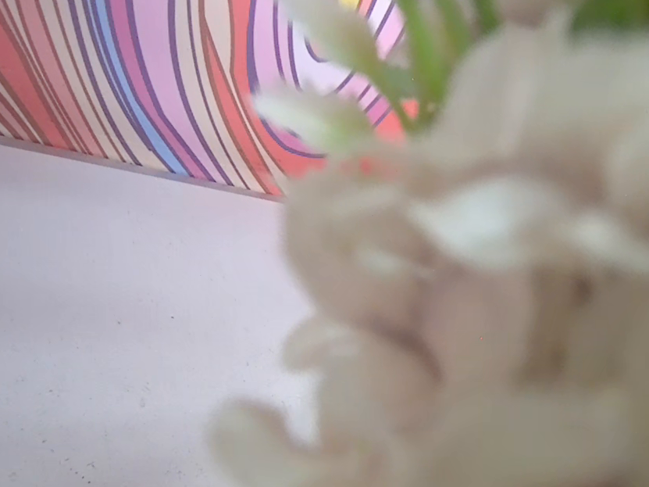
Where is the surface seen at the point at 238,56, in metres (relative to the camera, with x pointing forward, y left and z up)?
(0.537, 0.068, 0.154)

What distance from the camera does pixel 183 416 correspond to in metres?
0.355

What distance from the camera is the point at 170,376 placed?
0.376 metres

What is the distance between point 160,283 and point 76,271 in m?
0.052

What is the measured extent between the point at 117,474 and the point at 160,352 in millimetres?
90

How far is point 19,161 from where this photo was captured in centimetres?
48.1

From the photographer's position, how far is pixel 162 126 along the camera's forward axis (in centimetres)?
55.5

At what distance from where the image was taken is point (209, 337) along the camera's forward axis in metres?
0.413

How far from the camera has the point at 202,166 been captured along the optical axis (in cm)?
58.9

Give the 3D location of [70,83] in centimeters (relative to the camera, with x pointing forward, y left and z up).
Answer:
(51.6, 19.4, 11.6)

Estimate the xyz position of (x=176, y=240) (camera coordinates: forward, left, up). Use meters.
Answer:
(0.482, 0.113, -0.001)

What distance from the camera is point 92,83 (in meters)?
0.520

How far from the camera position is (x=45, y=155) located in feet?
1.631

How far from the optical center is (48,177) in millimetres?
480
